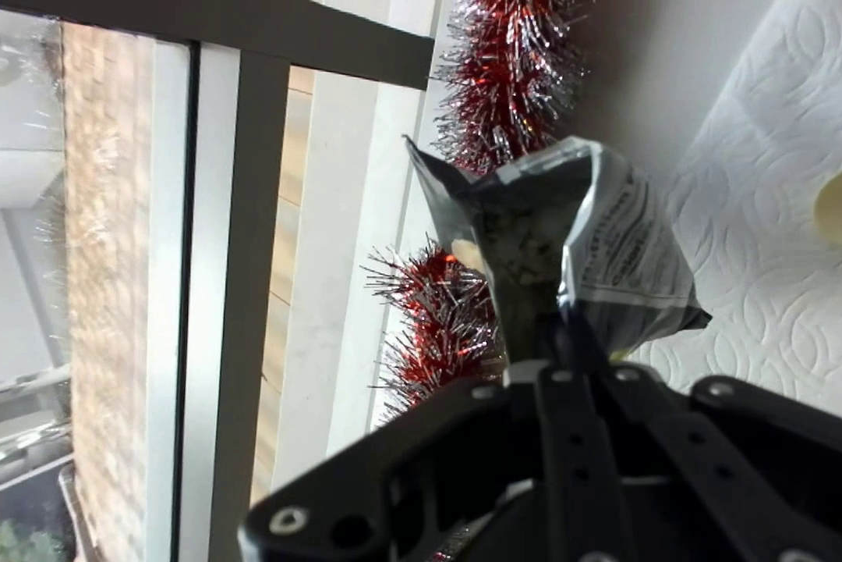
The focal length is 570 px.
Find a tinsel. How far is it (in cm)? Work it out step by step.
Position in the image: (511, 71)
Opposite edges: (447, 87), (578, 87)
Size in pixels = 578 - 447 = 131 px
Real size ~ 7.5 cm
Distance = focal length * real size / size in pixels = 570 * 7.5 / 131 = 32.6 cm
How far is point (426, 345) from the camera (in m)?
0.373
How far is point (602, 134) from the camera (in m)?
0.333
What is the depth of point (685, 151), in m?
0.309
